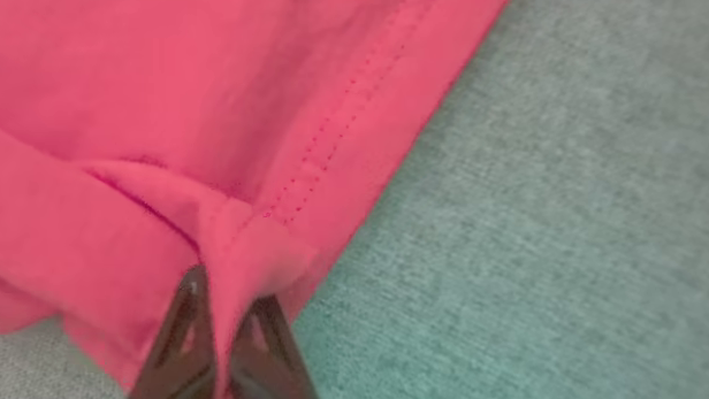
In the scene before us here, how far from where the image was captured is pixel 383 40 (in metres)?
0.120

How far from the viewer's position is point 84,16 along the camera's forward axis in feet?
0.396

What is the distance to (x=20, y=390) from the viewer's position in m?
0.117

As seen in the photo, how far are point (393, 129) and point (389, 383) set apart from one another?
5.1cm

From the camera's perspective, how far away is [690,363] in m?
0.119

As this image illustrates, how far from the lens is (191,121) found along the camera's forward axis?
0.118m

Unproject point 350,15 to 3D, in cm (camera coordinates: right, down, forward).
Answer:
(-0.1, -3.7, 12.1)

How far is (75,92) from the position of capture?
120 millimetres

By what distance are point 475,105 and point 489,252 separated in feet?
0.095

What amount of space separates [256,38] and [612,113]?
0.070 meters

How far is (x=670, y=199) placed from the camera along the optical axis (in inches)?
4.77

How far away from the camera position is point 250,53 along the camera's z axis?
119mm

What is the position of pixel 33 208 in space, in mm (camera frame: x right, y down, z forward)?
(-66, 1, 108)

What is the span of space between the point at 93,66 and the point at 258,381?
0.279 ft

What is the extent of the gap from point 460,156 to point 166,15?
69 millimetres

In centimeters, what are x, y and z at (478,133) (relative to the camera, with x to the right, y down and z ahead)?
(2.3, -1.3, 12.1)

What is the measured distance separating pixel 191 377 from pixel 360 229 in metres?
0.056

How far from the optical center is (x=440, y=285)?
11.9 cm
